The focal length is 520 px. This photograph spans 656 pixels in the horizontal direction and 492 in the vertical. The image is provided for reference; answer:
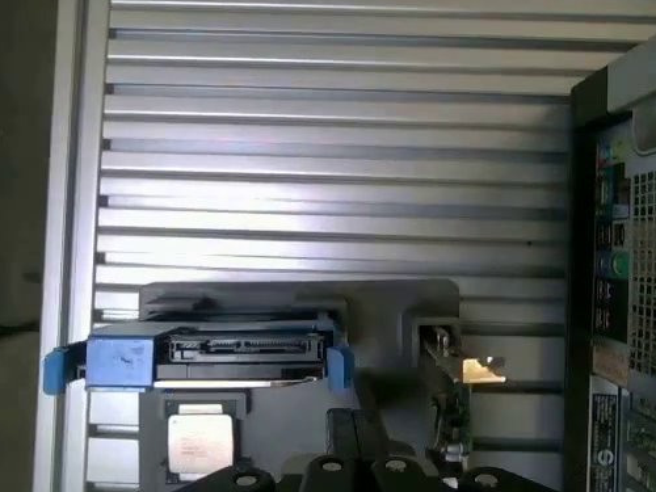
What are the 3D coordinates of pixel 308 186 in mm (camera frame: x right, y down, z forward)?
(-14, -42, 363)

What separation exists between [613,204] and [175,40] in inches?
12.38

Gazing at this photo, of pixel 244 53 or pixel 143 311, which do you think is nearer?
pixel 143 311

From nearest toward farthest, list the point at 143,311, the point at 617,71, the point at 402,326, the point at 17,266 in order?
1. the point at 617,71
2. the point at 143,311
3. the point at 402,326
4. the point at 17,266

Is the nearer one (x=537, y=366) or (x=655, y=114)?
(x=655, y=114)

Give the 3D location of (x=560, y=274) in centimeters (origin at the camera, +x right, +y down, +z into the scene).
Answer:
(16.3, 2.0, 36.6)

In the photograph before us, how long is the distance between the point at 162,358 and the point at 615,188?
0.28 m

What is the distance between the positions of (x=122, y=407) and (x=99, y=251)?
0.362ft

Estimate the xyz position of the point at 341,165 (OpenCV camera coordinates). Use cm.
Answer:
(1.0, -5.7, 36.4)

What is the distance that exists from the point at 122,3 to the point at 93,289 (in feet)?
0.68

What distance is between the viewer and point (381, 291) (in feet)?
1.18

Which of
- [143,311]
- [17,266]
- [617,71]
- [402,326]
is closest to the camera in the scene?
[617,71]

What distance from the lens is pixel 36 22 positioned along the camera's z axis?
3.922 feet

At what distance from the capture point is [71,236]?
36.3 cm

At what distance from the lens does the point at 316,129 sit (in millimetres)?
363

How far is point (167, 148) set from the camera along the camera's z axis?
0.36 meters

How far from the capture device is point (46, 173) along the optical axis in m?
1.19

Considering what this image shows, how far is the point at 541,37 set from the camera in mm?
366

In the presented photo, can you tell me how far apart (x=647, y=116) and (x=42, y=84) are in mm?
1283

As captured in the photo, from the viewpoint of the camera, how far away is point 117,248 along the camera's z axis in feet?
1.18

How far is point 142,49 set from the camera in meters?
0.36

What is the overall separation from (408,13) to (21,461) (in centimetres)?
133.6
